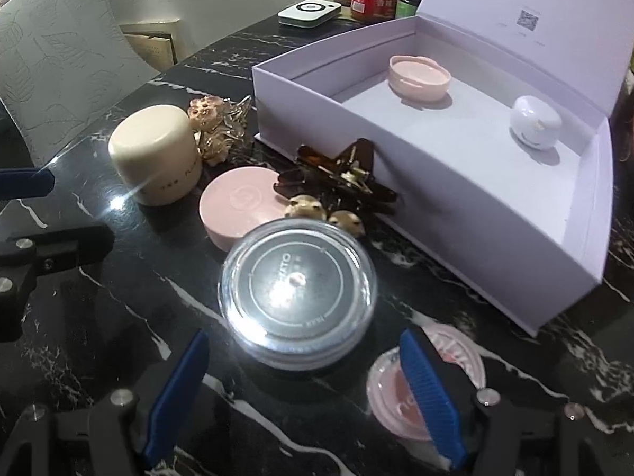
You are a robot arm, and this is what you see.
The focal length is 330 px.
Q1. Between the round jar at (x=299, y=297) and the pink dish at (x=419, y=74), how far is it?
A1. 23.8 cm

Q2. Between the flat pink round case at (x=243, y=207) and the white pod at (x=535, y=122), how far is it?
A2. 23.6 cm

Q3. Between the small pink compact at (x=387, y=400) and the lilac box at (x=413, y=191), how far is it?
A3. 9.9 cm

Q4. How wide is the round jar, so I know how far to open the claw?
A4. 6.5 cm

